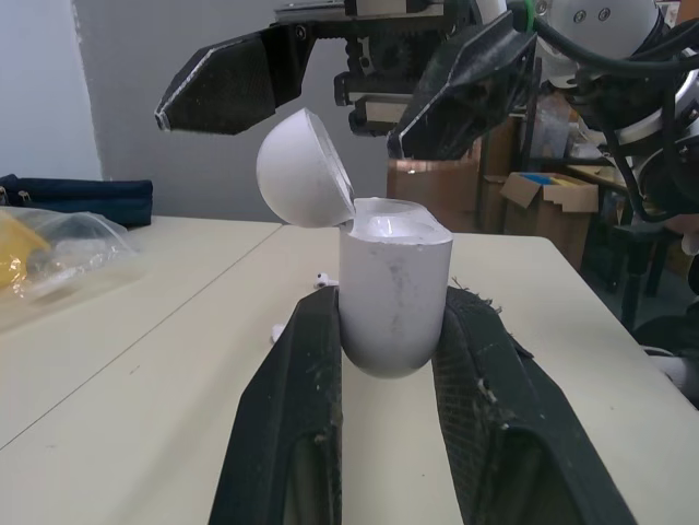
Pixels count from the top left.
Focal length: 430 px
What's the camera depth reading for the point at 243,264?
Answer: around 52.3 cm
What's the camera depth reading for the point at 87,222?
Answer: around 48.8 cm
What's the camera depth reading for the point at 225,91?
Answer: around 13.7 cm
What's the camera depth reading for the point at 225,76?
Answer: around 13.5 cm
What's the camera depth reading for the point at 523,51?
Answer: around 10.8 cm
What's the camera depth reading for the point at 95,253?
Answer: around 45.2 cm
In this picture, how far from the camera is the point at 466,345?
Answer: around 7.1 cm
